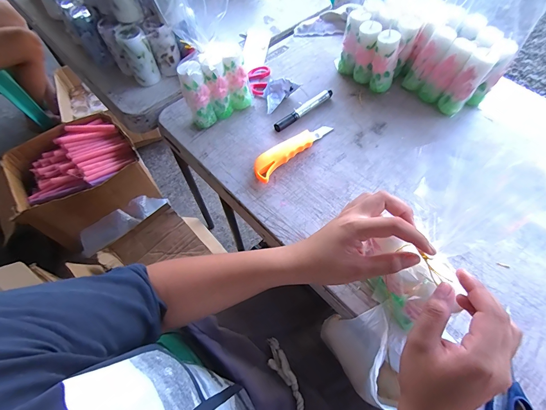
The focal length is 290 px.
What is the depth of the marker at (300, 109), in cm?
54.3
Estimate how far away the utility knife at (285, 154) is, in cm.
49.8
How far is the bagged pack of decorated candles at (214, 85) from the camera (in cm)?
50.8
